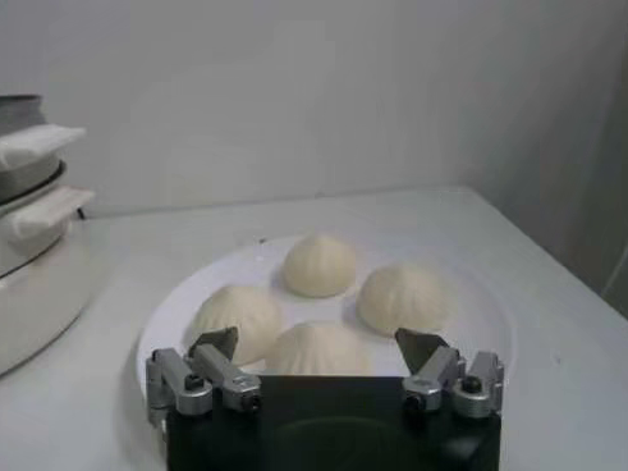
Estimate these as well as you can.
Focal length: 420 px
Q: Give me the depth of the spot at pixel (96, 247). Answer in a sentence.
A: From the viewpoint of this photo, the spot at pixel (96, 247) is 595 millimetres away.
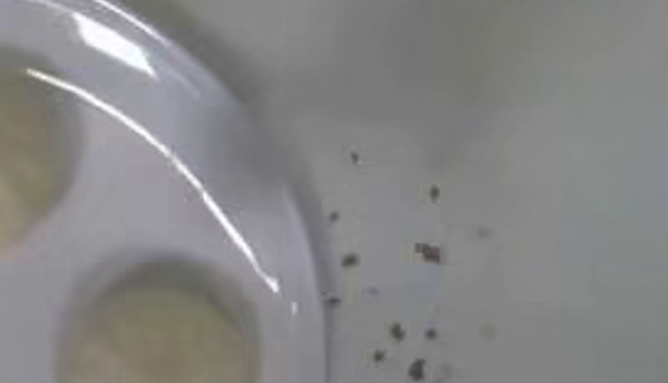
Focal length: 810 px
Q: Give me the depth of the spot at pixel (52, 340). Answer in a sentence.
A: From the viewpoint of this photo, the spot at pixel (52, 340) is 319 millimetres away.
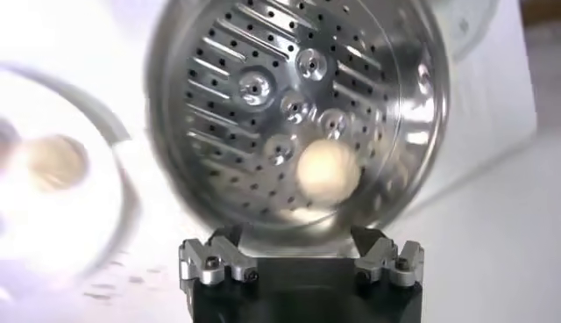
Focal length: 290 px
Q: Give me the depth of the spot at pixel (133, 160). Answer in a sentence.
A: From the viewpoint of this photo, the spot at pixel (133, 160) is 440 millimetres away.
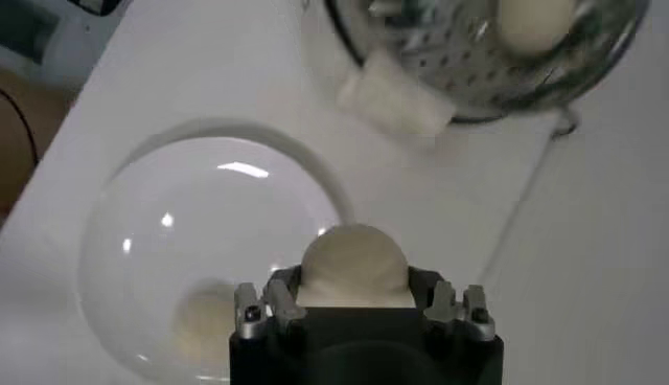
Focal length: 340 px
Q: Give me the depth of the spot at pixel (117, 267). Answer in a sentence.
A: From the viewpoint of this photo, the spot at pixel (117, 267) is 403 millimetres away.
